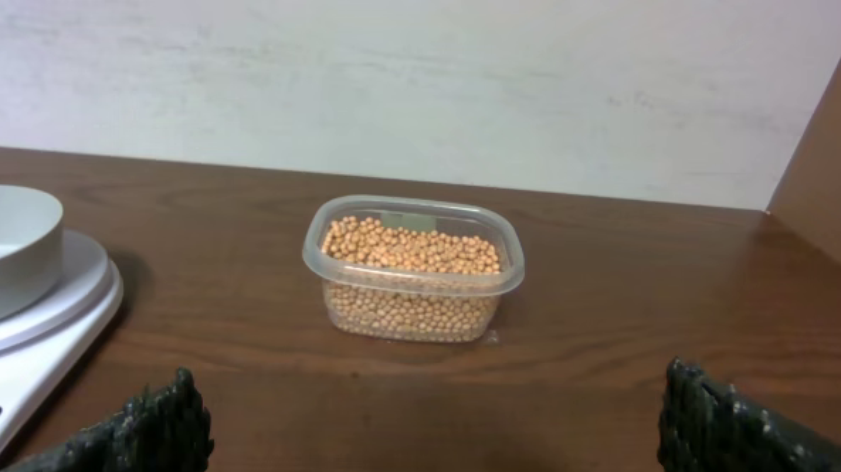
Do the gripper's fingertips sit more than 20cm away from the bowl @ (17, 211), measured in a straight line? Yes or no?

yes

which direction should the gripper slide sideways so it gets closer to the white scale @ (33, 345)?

left

